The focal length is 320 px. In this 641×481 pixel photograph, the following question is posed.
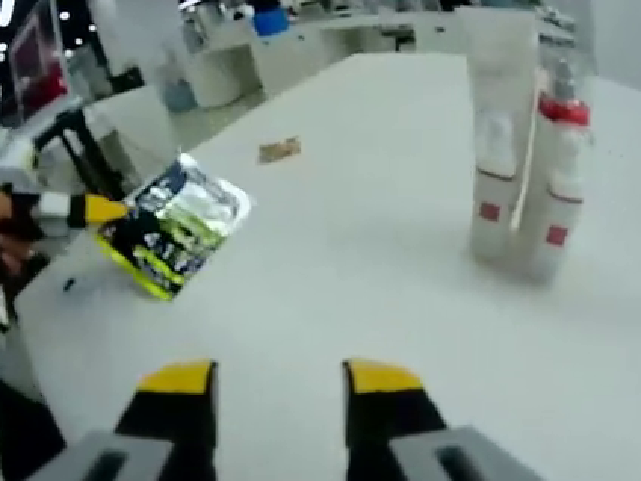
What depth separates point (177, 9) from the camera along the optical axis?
328.2 centimetres

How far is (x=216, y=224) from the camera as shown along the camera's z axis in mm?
332

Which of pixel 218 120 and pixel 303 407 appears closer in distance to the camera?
pixel 303 407

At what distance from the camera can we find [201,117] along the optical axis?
10.891 ft

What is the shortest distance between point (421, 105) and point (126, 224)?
505mm

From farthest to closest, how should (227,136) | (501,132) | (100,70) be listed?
(100,70) → (227,136) → (501,132)

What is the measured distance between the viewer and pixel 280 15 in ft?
8.09

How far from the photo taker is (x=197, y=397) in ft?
0.28

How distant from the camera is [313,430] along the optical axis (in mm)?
170

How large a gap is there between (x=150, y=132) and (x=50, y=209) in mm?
1811

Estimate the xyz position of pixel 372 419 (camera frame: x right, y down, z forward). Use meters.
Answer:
(0.015, 0.048, 0.075)

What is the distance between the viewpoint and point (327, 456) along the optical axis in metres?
0.16

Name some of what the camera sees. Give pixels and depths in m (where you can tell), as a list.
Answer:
- white tube (499, 135): 0.169 m
- red collar (564, 111)
- small flat brownish packet (280, 148): 0.468 m
- white table (399, 301): 0.232 m

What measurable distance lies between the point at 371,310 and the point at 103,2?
504.0cm

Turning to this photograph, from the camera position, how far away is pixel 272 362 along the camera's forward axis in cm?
21.2

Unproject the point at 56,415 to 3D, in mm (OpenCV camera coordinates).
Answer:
(-227, 165, 176)

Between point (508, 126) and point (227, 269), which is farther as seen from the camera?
point (227, 269)

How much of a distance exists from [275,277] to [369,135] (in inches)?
11.06
